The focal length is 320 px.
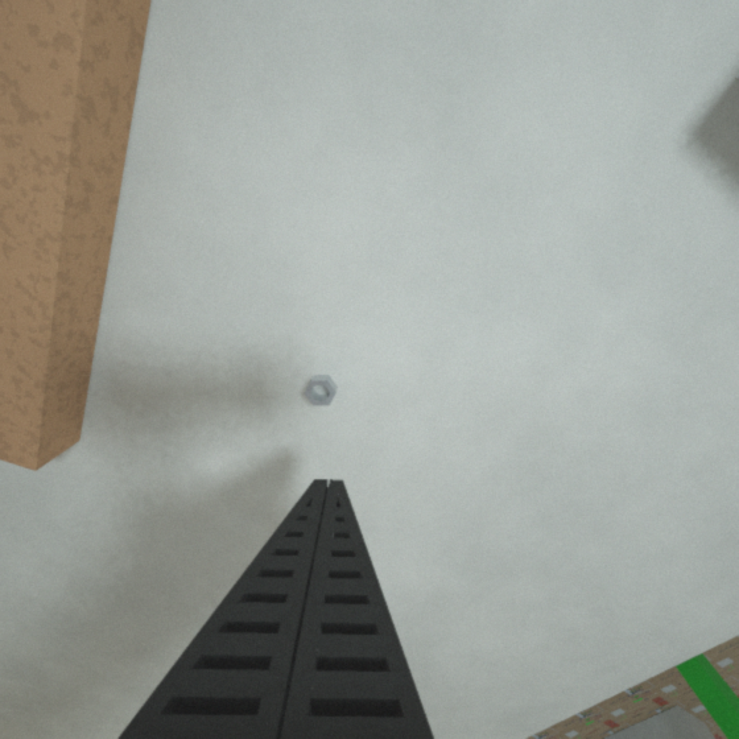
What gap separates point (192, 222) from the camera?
4.98 inches

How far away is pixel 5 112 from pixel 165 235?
47 mm

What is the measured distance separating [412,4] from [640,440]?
8.16 inches

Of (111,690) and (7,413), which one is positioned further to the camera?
(111,690)

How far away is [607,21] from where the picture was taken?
105 millimetres

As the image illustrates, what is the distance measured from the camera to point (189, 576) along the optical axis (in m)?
0.202

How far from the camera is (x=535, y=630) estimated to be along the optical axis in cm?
22.3

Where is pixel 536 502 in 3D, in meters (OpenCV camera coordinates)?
(0.093, 0.074, 0.180)

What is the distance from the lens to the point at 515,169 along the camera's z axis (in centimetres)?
12.0

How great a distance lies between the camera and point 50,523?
185mm

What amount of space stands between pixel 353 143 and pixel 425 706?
0.385 meters

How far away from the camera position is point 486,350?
0.481 feet

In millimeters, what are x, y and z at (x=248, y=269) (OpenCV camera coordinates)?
(-50, -41, 133)

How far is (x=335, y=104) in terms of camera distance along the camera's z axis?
0.370 feet

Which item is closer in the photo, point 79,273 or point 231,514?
point 79,273

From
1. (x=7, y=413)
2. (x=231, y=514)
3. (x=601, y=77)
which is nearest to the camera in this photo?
(x=601, y=77)

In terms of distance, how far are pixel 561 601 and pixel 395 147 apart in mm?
278

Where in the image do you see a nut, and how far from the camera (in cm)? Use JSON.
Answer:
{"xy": [321, 397], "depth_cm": 15.2}
